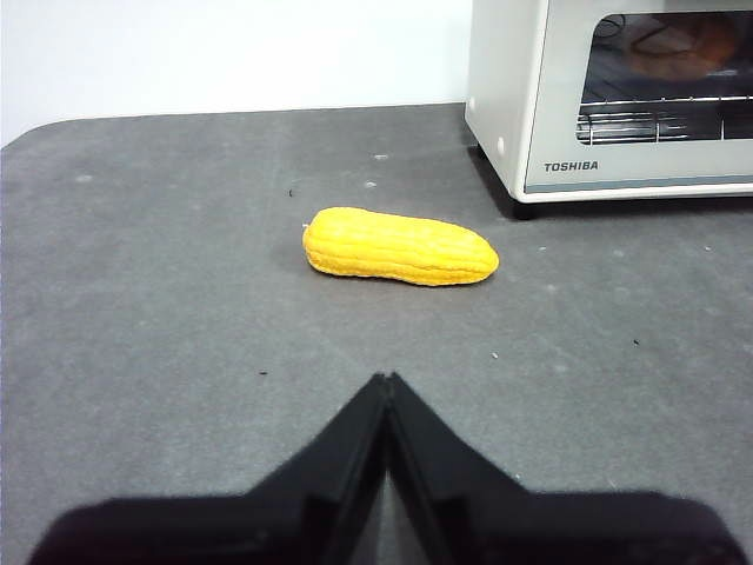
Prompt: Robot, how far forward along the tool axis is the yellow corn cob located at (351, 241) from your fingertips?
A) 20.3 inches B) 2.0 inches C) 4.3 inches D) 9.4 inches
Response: D

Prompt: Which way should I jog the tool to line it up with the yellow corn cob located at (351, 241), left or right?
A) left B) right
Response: A

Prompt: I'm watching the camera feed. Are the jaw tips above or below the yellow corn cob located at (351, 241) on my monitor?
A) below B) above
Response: A

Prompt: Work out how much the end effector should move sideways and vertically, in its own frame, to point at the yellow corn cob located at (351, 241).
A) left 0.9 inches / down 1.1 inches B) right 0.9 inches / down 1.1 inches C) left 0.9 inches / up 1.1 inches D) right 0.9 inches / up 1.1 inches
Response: A

